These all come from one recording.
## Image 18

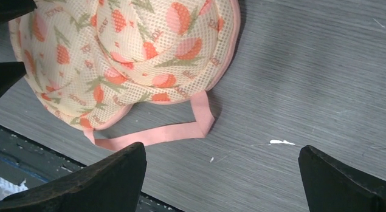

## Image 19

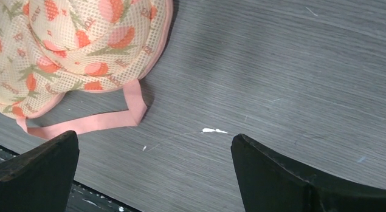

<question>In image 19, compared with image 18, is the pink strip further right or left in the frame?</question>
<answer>left</answer>
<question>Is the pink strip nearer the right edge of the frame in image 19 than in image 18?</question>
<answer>no</answer>
